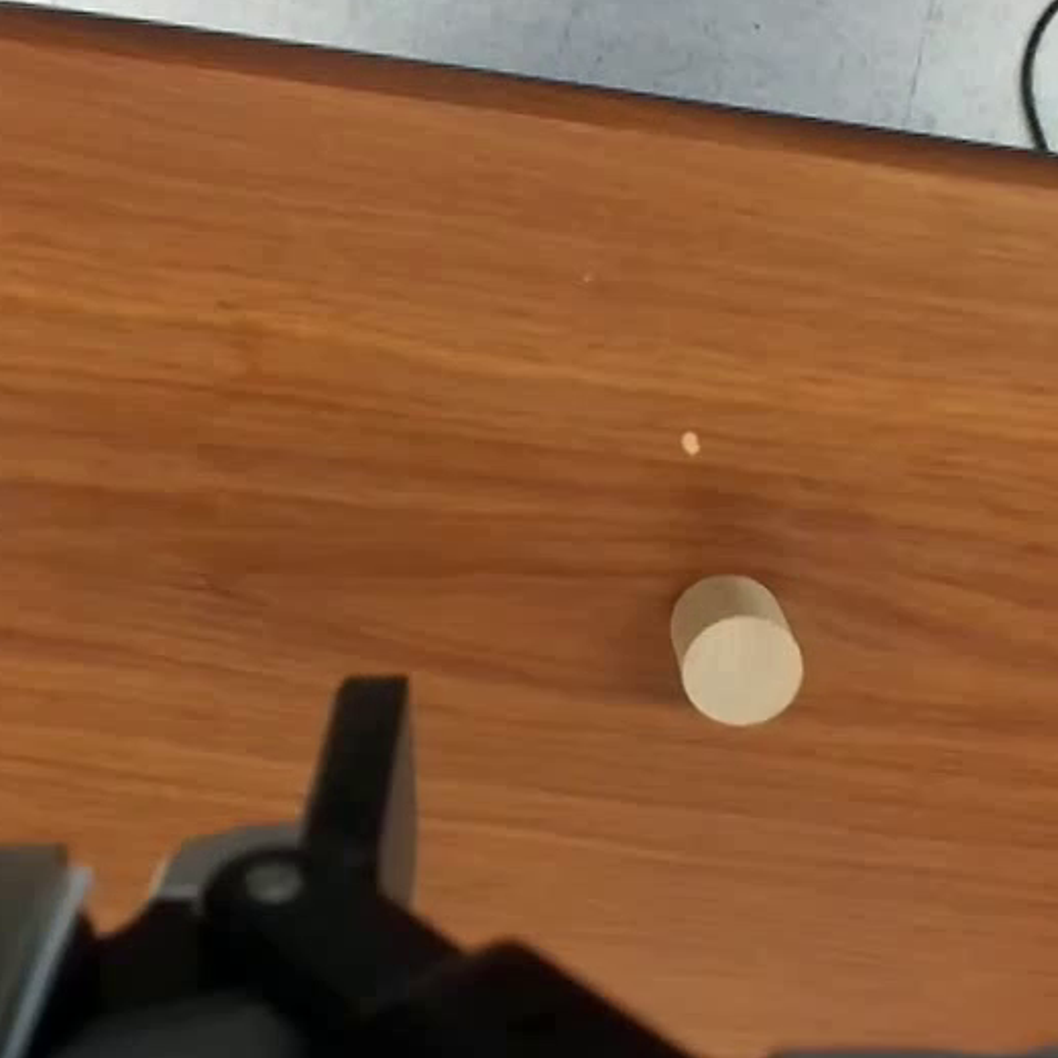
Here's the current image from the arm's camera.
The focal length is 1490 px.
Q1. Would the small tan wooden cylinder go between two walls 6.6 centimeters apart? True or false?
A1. True.

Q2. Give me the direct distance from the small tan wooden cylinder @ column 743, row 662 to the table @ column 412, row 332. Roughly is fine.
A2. Straight line: 12 centimeters.

